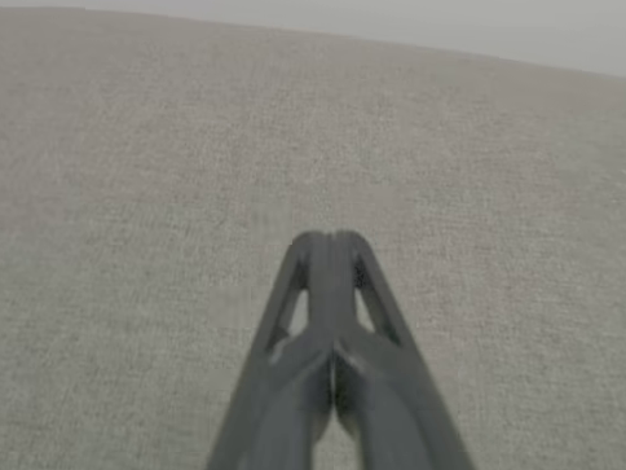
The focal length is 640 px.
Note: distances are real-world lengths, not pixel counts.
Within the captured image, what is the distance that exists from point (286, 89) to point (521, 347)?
0.697 ft

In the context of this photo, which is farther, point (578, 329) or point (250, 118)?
point (250, 118)

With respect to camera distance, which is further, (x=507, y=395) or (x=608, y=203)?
(x=608, y=203)

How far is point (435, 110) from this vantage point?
0.37m

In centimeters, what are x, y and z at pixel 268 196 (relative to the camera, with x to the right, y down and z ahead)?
(-2.1, -1.8, 29.3)

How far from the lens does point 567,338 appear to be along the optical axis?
243 millimetres

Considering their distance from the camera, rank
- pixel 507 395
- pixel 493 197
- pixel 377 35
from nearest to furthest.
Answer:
pixel 507 395
pixel 493 197
pixel 377 35

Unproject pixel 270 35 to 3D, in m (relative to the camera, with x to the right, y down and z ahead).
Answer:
(-0.032, -0.147, 0.460)

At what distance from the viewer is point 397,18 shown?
60.4cm

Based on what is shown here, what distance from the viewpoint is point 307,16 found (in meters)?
0.60

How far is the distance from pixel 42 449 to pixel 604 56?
0.62m

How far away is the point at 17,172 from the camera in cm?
29.9

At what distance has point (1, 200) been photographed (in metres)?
0.28

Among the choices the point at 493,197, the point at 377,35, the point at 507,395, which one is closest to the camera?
the point at 507,395

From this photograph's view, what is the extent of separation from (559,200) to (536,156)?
3.9 centimetres

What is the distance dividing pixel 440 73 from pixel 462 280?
199 mm

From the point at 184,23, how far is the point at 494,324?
34.1cm

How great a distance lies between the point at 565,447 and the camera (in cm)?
21.3

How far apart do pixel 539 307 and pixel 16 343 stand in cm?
19.1

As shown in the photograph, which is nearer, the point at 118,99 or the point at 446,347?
the point at 446,347

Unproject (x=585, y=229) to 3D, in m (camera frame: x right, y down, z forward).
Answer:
(0.124, -0.002, 0.290)

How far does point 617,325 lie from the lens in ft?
0.82

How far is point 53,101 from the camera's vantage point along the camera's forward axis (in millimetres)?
355
